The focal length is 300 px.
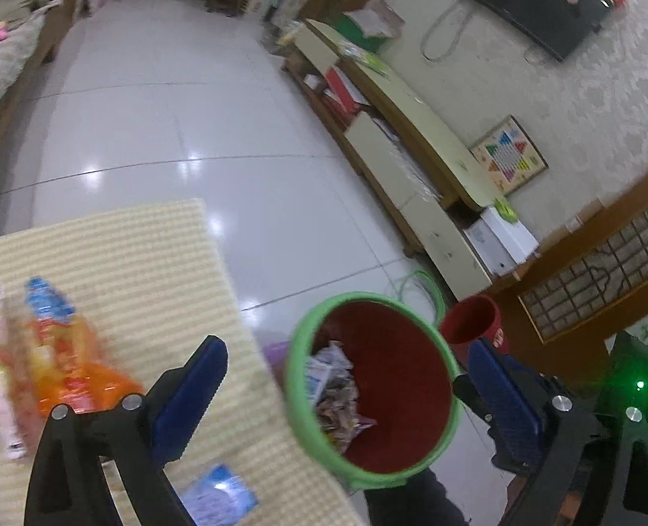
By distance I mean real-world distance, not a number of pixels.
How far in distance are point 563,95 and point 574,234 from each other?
0.626m

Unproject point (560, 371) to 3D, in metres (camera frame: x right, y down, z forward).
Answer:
(1.134, 0.541, 1.052)

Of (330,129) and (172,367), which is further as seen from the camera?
(330,129)

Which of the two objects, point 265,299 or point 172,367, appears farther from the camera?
point 265,299

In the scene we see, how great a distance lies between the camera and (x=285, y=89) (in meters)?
1.545

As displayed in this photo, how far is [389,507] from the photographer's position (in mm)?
352

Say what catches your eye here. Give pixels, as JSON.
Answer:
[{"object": "orange snack bag", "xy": [70, 363]}, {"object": "blue-white packet", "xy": [221, 503]}]

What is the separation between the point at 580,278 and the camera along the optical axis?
936 millimetres

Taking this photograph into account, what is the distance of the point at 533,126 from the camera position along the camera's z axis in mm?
994

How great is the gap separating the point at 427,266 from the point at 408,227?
0.631 ft

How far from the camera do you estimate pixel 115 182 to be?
0.765 metres

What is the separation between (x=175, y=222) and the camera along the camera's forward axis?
0.329m

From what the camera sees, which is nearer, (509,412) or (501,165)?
(509,412)

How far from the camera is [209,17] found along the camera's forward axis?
177.0 cm

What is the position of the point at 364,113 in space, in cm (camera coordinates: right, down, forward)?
(17.5, -67.8, 122.8)

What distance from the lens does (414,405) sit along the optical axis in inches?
15.99

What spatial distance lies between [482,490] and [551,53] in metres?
1.860

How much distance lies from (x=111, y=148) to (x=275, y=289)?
78.6 centimetres
